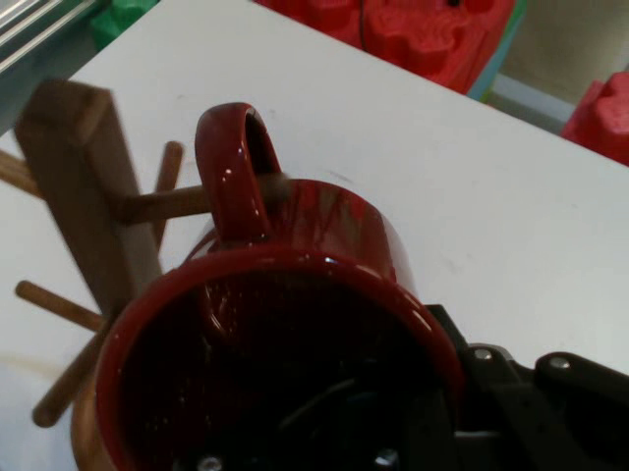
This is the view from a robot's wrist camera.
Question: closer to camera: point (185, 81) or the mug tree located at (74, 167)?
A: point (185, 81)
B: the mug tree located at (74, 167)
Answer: B: the mug tree located at (74, 167)

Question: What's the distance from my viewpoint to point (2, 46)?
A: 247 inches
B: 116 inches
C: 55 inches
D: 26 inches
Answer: D: 26 inches

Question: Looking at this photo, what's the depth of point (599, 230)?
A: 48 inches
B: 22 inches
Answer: B: 22 inches

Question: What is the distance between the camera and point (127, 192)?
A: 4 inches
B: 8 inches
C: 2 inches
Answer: B: 8 inches

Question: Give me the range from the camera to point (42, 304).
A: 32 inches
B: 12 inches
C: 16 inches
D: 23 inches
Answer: B: 12 inches

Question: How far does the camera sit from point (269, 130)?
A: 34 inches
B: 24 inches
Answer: B: 24 inches

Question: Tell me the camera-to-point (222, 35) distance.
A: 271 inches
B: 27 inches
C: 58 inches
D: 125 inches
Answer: B: 27 inches

